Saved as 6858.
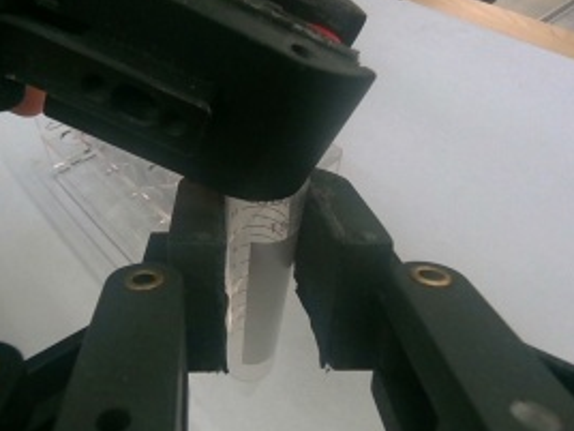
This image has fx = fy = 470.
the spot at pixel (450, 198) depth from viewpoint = 295 millimetres.
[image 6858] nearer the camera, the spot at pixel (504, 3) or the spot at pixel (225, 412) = The spot at pixel (225, 412).
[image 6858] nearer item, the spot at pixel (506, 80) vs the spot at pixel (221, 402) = The spot at pixel (221, 402).
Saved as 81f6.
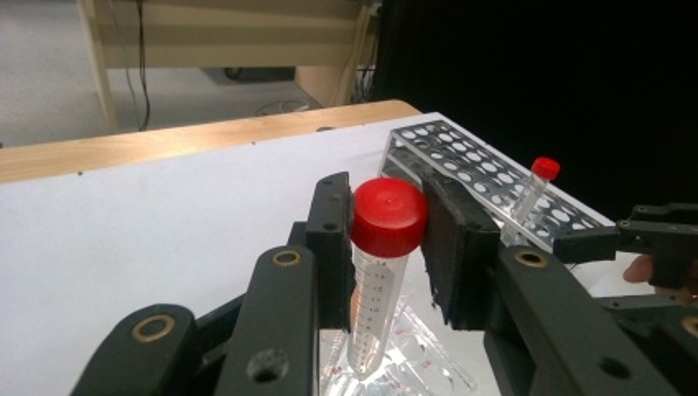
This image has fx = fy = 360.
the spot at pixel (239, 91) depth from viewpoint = 2190 millimetres.
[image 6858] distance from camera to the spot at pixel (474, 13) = 514 millimetres.
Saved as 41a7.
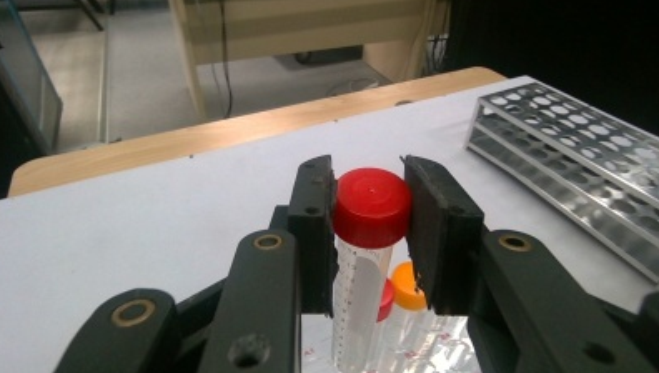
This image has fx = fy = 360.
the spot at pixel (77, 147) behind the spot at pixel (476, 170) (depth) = 1191 millimetres.
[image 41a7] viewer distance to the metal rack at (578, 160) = 339 millimetres.
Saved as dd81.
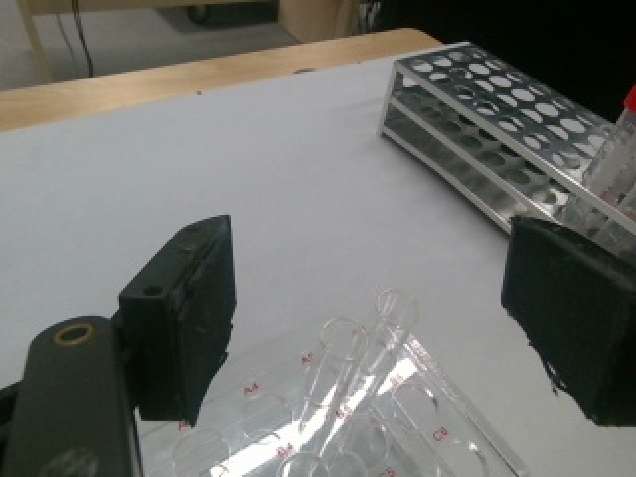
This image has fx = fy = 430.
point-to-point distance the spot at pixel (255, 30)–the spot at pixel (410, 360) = 2283 millimetres.
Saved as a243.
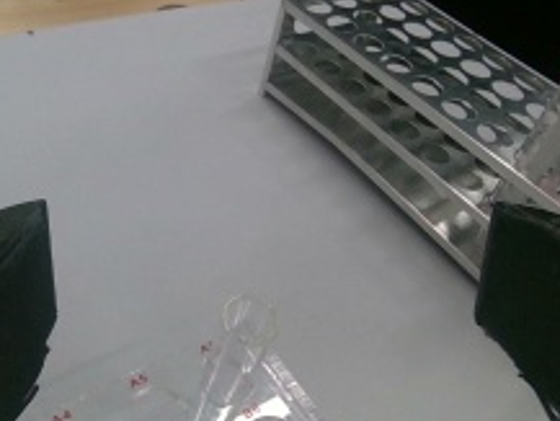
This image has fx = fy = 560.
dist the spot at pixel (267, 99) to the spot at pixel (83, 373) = 245 millimetres.
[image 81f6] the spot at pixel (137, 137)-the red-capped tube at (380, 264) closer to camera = The red-capped tube at (380, 264).
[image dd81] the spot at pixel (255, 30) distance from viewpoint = 2198 millimetres.
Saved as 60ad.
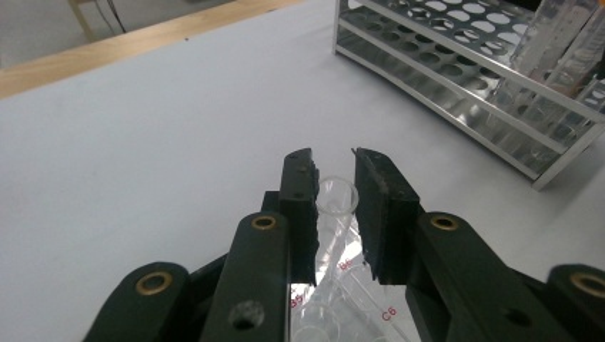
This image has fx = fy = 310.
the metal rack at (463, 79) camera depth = 252 millimetres.
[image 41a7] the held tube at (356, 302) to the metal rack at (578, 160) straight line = 321 millimetres.
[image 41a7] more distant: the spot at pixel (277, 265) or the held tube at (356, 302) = The held tube at (356, 302).
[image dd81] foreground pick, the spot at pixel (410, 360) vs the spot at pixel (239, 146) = The spot at pixel (410, 360).
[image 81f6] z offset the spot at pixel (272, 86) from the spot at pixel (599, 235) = 2112 millimetres.
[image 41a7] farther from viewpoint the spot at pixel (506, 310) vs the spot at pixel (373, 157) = The spot at pixel (373, 157).
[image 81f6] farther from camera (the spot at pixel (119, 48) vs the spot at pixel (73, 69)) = The spot at pixel (73, 69).
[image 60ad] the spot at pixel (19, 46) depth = 1658 millimetres.
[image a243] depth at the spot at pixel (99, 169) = 318 millimetres.
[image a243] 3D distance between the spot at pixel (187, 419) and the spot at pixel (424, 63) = 259 millimetres.
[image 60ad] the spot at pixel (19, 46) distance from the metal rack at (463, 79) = 2251 millimetres.
